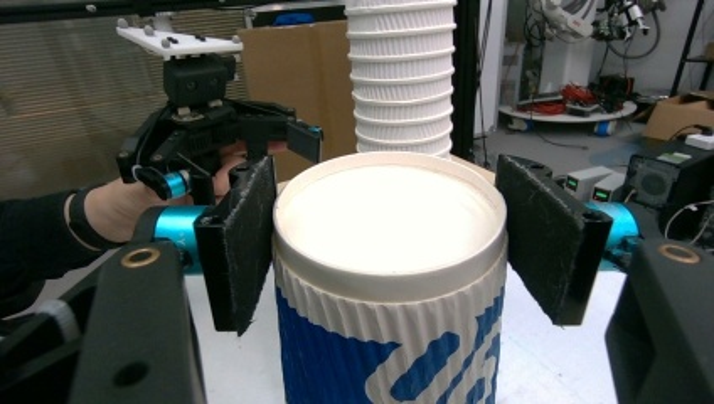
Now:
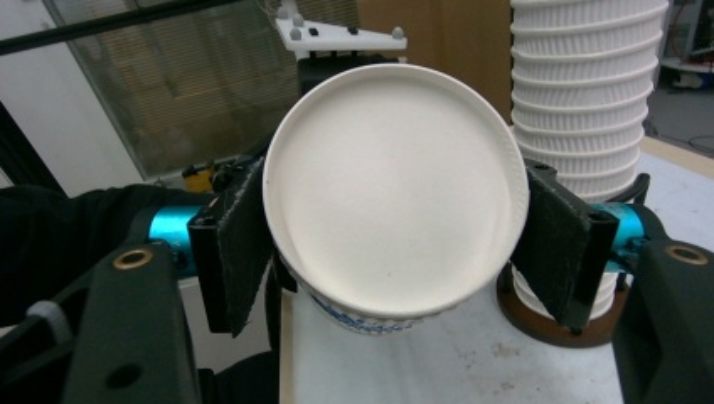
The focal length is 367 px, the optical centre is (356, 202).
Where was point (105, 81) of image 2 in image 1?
out of view
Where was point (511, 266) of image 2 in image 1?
hidden
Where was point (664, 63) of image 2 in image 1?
[500, 109]
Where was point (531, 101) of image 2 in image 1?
[367, 135]
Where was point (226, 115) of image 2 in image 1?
[84, 139]
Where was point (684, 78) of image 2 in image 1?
[515, 122]
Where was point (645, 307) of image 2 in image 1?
on the gripper
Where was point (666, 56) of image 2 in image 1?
[501, 104]
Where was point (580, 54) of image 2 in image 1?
[398, 99]
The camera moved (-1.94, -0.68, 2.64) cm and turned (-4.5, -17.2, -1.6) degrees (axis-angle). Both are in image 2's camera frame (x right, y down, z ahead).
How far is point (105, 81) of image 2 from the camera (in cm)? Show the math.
Match in image 1: out of view, so can't triangulate
Estimated depth ≈ 219.2 cm
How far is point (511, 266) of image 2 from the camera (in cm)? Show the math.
Match in image 1: hidden, so can't triangulate
Estimated depth ≈ 32.4 cm
